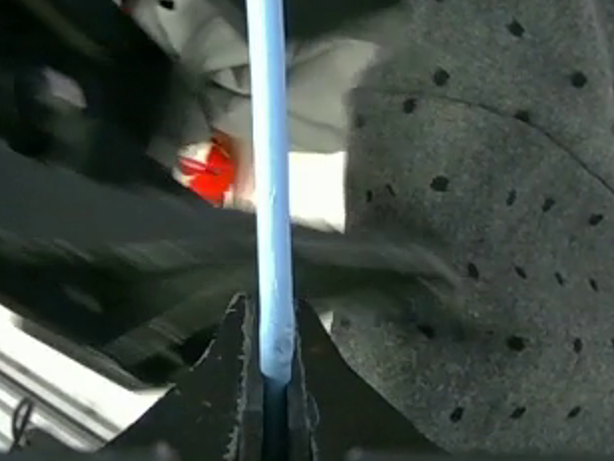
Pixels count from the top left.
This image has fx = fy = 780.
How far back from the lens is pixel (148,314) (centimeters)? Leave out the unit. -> 18.2
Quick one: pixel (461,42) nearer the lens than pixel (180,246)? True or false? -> False
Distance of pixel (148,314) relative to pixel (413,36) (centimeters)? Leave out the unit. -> 9.0
